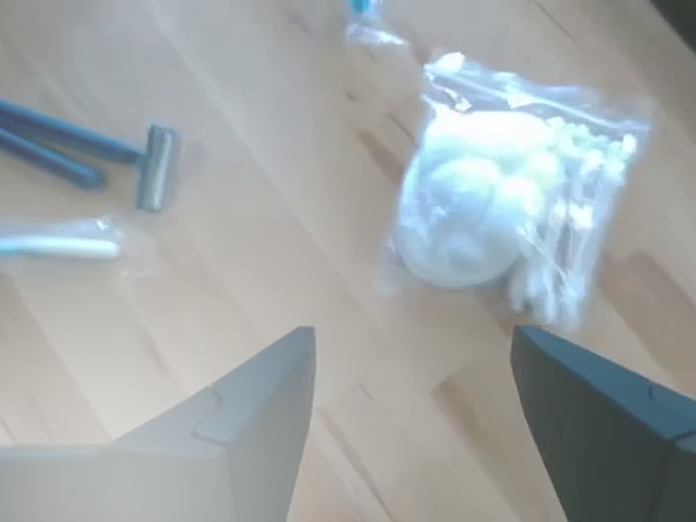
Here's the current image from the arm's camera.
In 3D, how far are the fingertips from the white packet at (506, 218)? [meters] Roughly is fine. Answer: Around 0.09 m
